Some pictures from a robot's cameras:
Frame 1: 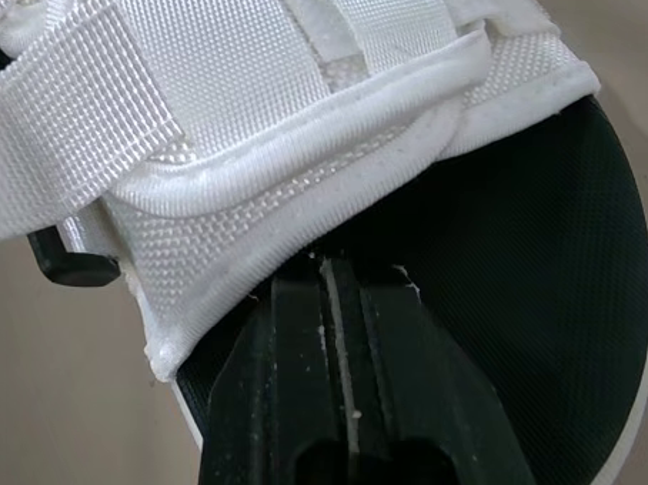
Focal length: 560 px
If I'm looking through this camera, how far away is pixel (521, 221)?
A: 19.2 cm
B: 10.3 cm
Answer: B
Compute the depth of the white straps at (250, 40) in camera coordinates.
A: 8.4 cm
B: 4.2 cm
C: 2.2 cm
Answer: A
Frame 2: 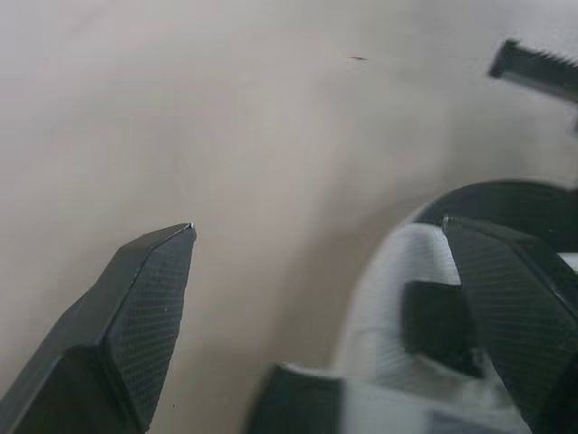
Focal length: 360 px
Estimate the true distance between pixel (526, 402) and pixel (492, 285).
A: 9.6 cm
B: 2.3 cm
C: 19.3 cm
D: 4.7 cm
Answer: B
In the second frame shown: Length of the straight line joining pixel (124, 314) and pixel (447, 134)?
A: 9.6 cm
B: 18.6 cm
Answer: B
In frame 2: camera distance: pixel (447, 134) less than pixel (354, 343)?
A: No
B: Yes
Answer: A
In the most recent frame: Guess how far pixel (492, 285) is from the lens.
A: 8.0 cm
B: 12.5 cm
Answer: A
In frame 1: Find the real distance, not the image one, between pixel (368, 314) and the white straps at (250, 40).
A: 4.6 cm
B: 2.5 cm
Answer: A
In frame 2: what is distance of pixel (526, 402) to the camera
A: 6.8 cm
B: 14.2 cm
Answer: A
